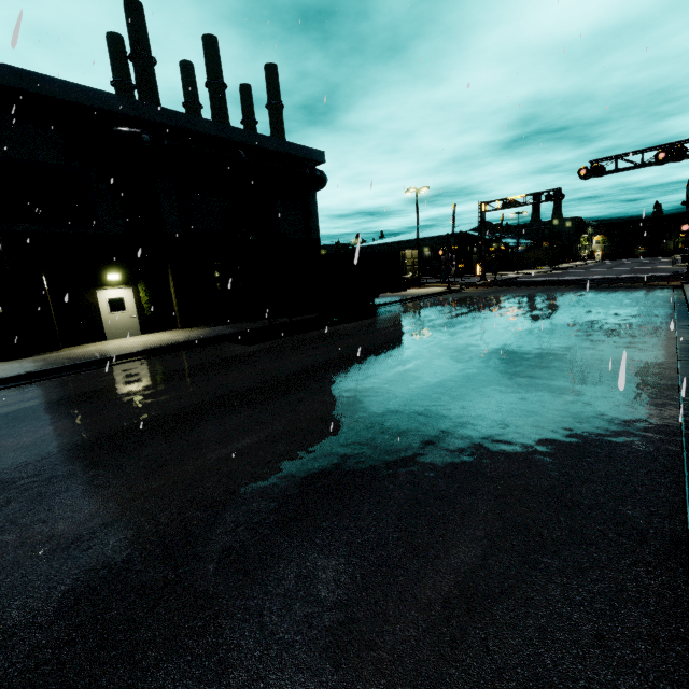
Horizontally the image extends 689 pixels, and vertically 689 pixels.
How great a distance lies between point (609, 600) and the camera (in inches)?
106

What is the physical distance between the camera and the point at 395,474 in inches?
179

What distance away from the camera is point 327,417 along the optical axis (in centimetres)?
652

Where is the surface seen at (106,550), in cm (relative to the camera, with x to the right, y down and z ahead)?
(-250, 216, 361)

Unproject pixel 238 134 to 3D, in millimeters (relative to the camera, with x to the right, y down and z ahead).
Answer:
(-5921, -11751, 19234)

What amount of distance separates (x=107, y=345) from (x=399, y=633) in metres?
16.9

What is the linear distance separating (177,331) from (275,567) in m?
17.2

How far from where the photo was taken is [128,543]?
369cm

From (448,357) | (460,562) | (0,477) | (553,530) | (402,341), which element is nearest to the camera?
(460,562)

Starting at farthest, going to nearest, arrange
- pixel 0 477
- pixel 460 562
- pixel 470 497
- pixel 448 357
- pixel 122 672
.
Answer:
pixel 448 357, pixel 0 477, pixel 470 497, pixel 460 562, pixel 122 672

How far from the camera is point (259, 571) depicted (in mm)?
3211

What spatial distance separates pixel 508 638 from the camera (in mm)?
2477

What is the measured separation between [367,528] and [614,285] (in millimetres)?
30637

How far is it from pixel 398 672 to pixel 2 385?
13.4m

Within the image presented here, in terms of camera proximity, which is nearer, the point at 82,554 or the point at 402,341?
the point at 82,554

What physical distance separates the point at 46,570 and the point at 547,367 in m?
9.51

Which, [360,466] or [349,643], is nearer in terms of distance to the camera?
[349,643]

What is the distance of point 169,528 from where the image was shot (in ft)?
12.7

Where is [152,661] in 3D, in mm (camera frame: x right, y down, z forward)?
(-1399, 2308, 2508)

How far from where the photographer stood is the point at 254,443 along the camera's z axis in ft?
18.7

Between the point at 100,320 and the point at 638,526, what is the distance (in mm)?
19472

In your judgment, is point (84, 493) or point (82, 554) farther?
point (84, 493)

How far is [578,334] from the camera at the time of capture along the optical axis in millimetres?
11648
